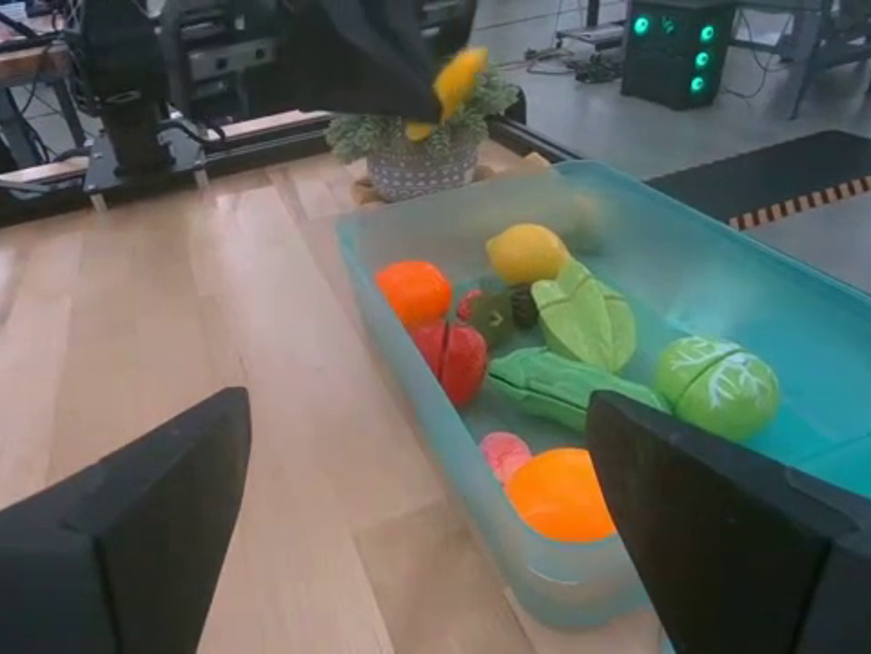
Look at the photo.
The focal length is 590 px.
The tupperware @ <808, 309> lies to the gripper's right.
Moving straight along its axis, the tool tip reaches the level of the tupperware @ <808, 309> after 6.5 inches.
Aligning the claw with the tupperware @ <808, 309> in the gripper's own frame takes 7.8 inches right and 1.4 inches down.
